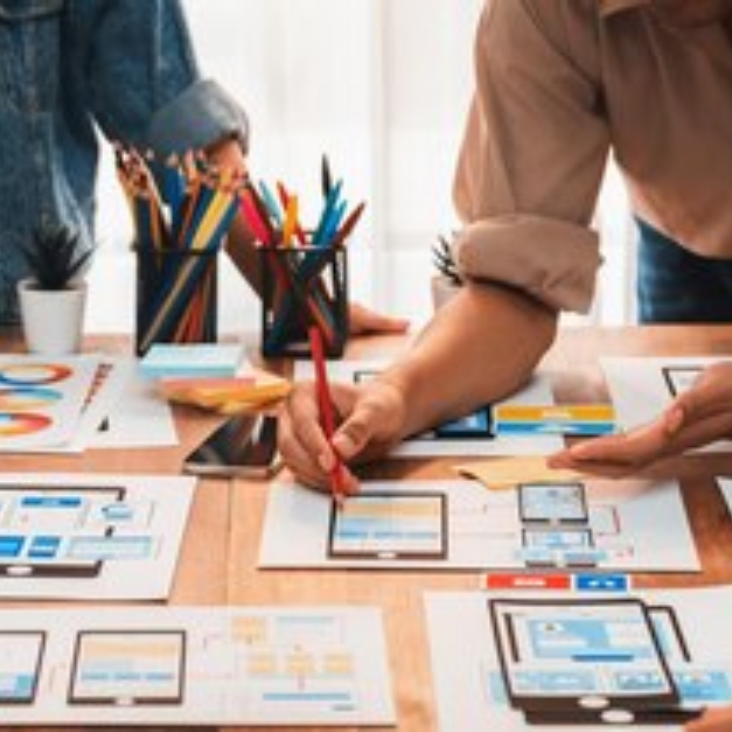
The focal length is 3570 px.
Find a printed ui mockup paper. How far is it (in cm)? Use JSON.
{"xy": [481, 527], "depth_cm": 241.3}
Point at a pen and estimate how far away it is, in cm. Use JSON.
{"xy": [327, 415], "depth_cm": 253.6}
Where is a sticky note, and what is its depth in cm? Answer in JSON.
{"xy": [516, 474], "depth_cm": 251.2}
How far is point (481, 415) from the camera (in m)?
2.675
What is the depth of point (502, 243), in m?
2.822
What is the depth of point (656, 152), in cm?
292.4
